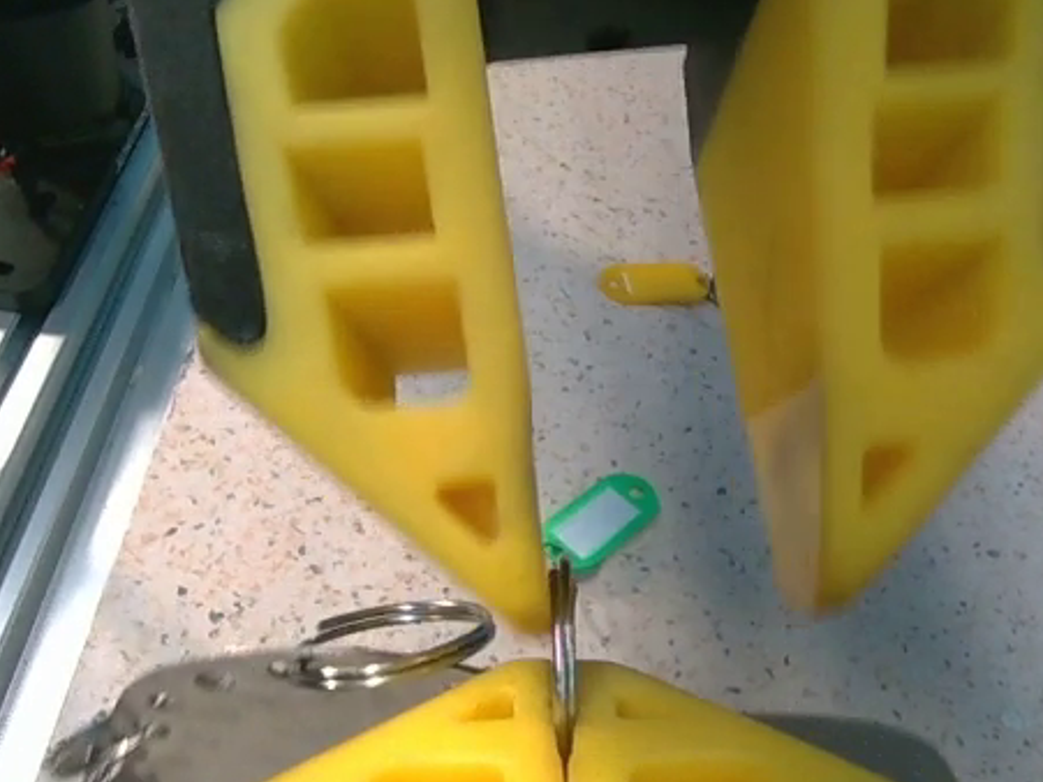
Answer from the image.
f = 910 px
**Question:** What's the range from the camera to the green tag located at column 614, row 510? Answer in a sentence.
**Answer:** Seen from the camera, the green tag located at column 614, row 510 lies at a depth of 12.0in.

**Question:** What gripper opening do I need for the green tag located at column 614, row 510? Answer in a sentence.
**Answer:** To fit around the green tag located at column 614, row 510, the fingers should spread 0.8in.

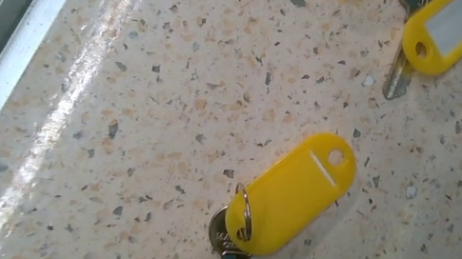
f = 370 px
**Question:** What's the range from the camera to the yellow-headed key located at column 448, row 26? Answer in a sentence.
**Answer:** Seen from the camera, the yellow-headed key located at column 448, row 26 lies at a depth of 5.2in.

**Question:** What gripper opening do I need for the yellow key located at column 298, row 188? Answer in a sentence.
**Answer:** To fit around the yellow key located at column 298, row 188, the fingers should spread 0.9in.

